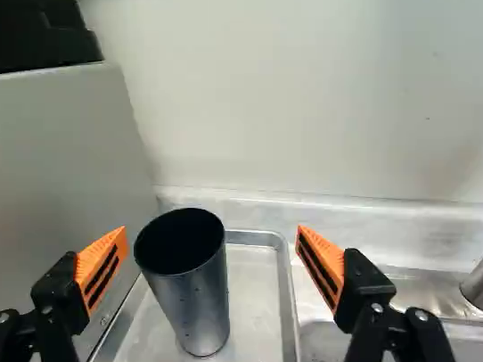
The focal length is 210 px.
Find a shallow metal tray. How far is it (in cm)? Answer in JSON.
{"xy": [259, 338], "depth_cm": 27.2}
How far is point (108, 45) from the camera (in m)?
0.335
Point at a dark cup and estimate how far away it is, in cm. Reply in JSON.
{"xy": [204, 303], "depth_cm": 20.1}
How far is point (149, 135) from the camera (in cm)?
40.0
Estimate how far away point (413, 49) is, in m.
0.247
